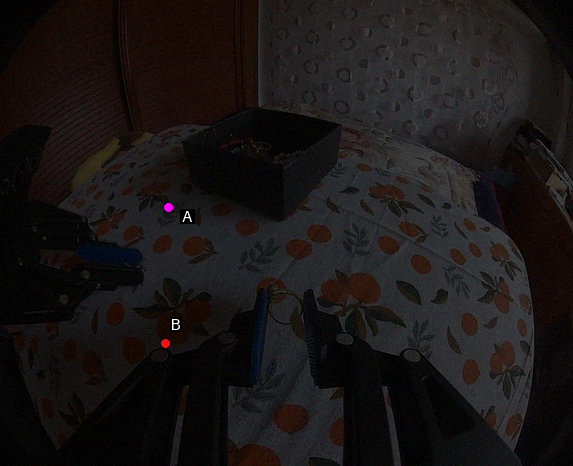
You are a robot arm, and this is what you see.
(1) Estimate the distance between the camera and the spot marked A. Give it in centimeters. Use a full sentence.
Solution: The spot marked A is at a depth of 21.2 cm.
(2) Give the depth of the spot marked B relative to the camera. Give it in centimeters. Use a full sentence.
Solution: The distance between the lens and the spot marked B is 12.2 cm.
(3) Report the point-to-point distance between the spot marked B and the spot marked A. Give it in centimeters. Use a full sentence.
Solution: The direct distance between the spot marked B and the spot marked A works out to 14.6 cm.
